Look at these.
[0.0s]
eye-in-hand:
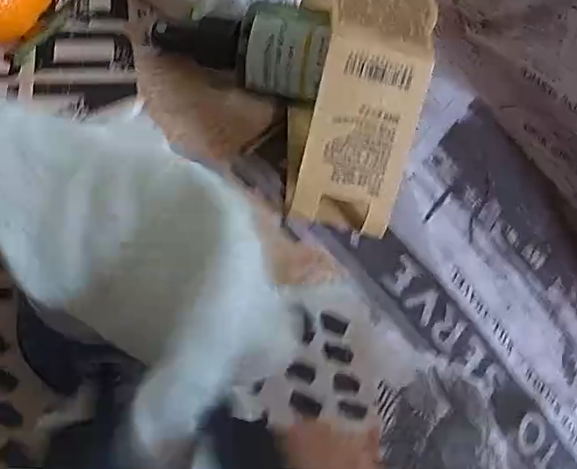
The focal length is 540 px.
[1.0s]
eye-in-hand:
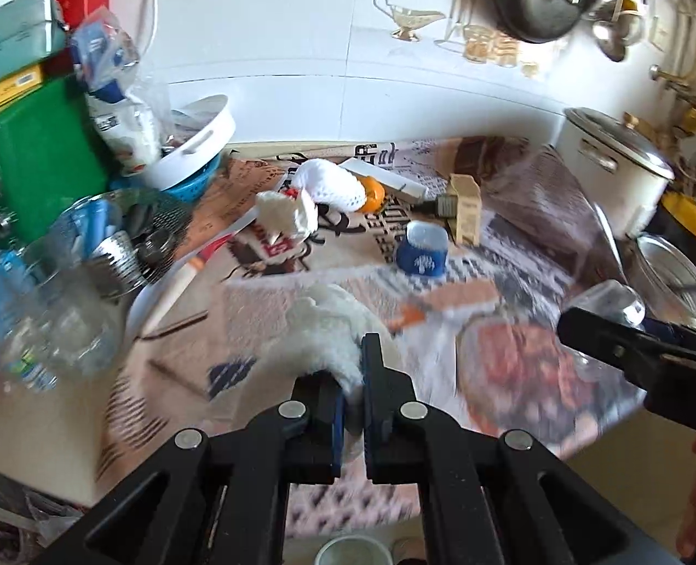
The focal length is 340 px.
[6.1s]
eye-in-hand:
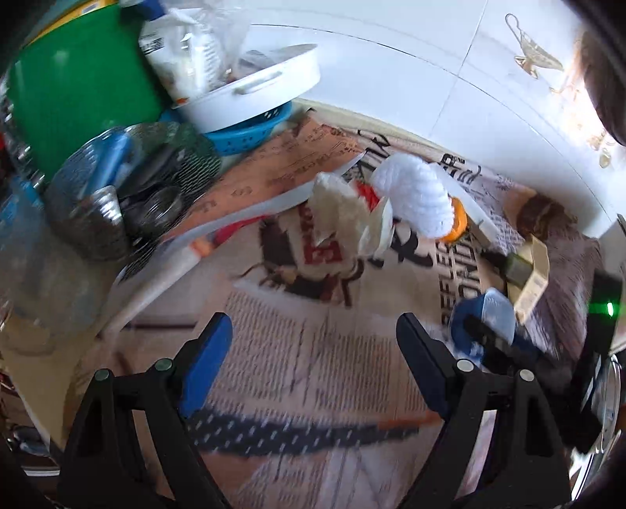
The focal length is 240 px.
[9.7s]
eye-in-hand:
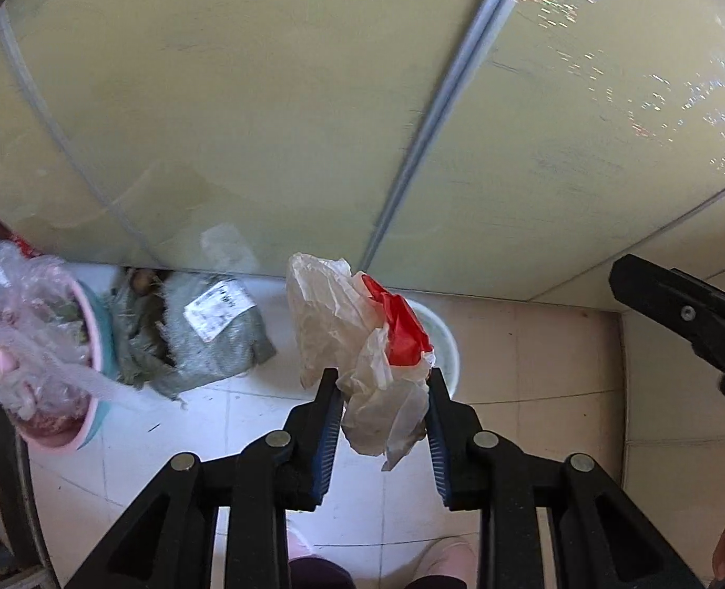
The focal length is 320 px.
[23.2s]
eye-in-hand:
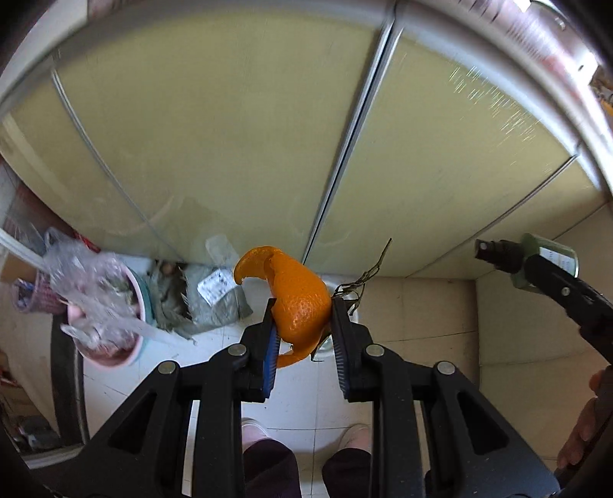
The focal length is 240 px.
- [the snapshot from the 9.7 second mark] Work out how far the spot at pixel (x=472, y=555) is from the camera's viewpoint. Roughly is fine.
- roughly 46 centimetres
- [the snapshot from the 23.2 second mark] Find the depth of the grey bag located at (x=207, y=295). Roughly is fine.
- roughly 61 centimetres
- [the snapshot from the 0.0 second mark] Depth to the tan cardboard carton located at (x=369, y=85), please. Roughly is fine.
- roughly 16 centimetres
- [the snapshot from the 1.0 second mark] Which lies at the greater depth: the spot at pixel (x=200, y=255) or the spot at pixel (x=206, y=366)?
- the spot at pixel (x=200, y=255)
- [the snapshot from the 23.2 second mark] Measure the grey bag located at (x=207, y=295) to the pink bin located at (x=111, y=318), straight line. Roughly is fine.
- roughly 30 centimetres
